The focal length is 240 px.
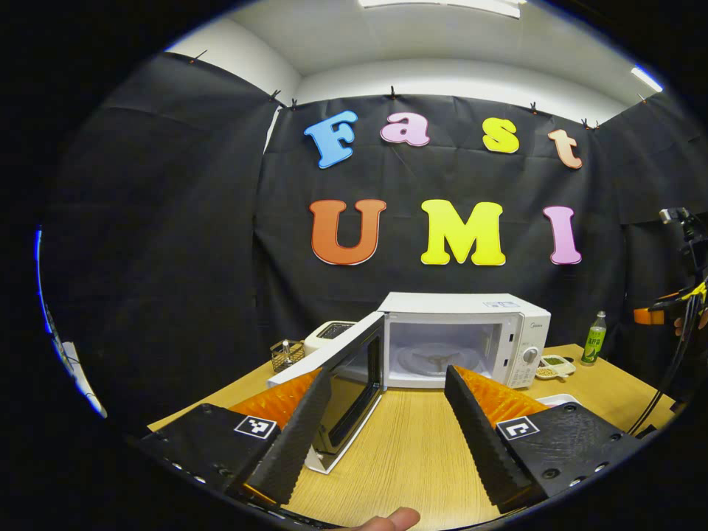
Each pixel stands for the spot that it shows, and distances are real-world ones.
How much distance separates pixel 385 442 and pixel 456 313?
324mm

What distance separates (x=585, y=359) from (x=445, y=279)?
616 mm

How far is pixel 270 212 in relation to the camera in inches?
36.34

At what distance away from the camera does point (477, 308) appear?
0.461 metres

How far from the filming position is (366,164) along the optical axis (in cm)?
89.2

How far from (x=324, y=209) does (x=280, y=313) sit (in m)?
0.515

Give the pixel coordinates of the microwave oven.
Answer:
(470, 335)

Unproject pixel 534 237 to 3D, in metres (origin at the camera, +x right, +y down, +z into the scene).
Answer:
(0.686, -0.128, 0.709)

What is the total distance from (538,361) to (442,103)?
3.959 ft

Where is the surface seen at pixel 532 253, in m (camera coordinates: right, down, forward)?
(0.676, -0.057, 0.711)

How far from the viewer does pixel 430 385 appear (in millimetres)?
473

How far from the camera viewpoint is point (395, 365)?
1.804 ft

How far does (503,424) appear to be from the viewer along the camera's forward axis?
0.187 feet

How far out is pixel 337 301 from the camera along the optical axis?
2.940ft

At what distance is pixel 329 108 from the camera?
910mm

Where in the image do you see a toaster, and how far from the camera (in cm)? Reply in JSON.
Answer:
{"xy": [325, 334], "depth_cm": 53.7}

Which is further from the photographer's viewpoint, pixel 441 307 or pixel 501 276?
pixel 501 276

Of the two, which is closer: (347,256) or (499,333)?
(499,333)

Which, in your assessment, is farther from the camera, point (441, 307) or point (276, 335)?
point (276, 335)
